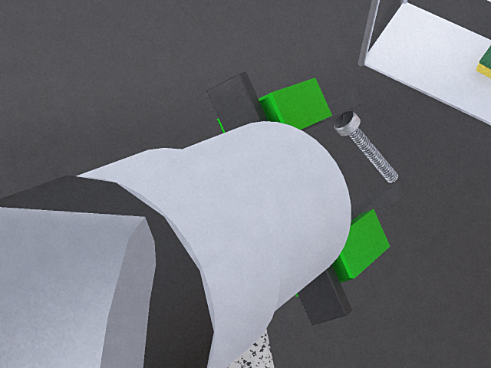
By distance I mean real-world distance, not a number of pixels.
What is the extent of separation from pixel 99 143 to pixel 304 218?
124.1 centimetres

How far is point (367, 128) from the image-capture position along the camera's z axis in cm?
150.0

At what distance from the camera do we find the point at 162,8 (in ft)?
5.37

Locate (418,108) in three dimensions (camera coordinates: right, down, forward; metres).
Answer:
(0.317, -0.138, 1.527)

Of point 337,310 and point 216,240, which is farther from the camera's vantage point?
point 337,310

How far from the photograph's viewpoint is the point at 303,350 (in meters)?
1.28

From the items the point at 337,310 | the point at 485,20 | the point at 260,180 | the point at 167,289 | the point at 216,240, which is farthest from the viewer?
the point at 485,20

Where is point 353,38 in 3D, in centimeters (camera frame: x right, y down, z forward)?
(20.8, -28.0, 160.9)

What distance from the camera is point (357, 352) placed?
1.28m

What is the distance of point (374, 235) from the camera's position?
332 millimetres

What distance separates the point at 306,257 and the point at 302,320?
41.84 inches

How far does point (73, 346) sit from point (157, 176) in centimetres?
9.8

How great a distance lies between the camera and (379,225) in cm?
33.8

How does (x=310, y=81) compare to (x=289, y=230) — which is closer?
(x=289, y=230)

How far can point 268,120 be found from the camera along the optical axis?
30.8cm

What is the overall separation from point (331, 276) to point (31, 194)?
0.452 ft

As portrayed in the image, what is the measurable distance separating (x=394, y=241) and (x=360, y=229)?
108.0 centimetres

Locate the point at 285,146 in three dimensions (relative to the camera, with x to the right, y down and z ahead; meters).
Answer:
(0.013, -0.013, 0.277)

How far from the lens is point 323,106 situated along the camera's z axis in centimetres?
33.4

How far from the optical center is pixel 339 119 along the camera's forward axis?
1.242 ft

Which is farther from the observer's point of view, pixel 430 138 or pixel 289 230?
pixel 430 138

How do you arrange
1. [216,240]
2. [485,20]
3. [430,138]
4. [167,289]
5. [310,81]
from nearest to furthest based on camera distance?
[167,289] → [216,240] → [310,81] → [430,138] → [485,20]

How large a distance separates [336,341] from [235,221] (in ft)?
3.61
